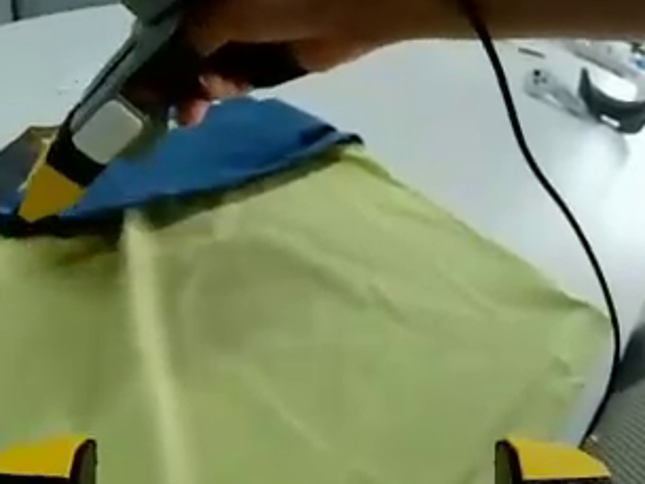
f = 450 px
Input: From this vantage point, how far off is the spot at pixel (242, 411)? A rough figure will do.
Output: 7 inches
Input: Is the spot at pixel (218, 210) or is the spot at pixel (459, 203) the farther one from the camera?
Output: the spot at pixel (459, 203)
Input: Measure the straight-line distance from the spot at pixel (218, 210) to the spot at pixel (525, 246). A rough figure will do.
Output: 9 inches
